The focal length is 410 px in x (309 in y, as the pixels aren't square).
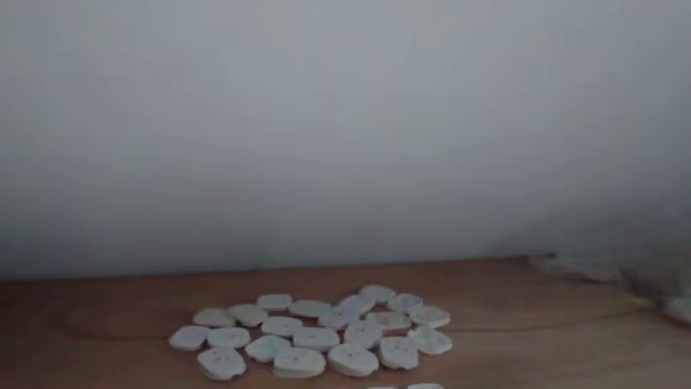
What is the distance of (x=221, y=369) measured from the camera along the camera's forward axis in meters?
0.35

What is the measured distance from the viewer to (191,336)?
0.42m

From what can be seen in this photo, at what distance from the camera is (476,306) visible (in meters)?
0.52

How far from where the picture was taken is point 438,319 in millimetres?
470

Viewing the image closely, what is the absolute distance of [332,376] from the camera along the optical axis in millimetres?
354

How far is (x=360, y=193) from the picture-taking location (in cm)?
59.2

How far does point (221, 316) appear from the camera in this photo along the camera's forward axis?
1.544 feet

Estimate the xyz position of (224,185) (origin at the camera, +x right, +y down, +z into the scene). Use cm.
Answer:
(-16.3, -1.3, 55.9)

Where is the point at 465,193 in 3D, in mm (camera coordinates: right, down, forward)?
(166, 3, 603)

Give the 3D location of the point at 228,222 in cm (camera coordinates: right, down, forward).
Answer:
(-16.2, 5.4, 56.2)

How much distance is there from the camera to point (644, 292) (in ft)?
1.79

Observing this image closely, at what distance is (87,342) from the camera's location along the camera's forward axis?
41.5 cm
